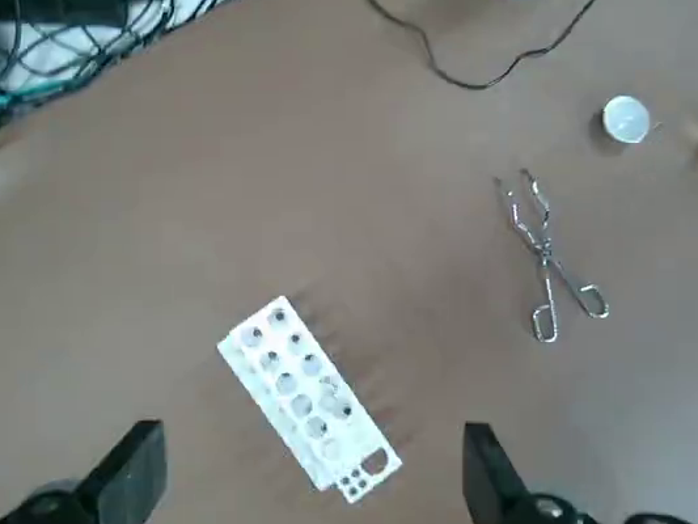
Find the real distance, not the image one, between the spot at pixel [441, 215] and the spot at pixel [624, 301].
28.0 cm

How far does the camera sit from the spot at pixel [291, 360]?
54.3 cm

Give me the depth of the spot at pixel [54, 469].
58.6 cm

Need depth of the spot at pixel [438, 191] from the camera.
68.0 cm

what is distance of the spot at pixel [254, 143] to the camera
65.6 cm

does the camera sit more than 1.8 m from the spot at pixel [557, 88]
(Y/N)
N

